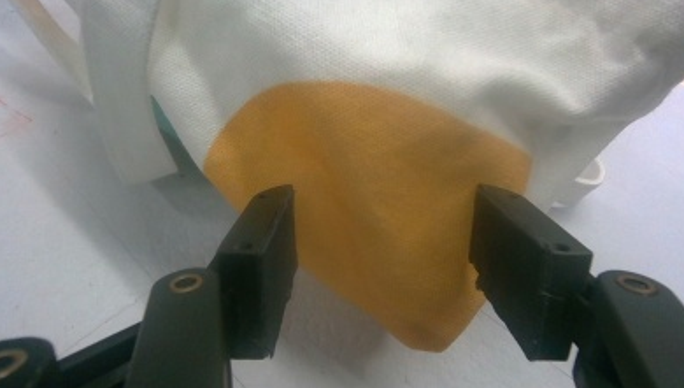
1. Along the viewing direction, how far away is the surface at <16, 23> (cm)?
30.7 cm.
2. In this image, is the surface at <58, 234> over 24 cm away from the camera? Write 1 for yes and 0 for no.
0
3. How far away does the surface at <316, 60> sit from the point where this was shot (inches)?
I'd say 3.8 in.
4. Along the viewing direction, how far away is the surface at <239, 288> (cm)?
7.0 cm.
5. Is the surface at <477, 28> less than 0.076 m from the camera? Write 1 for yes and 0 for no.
0
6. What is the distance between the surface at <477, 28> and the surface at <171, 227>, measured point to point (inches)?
Close to 6.4 in.
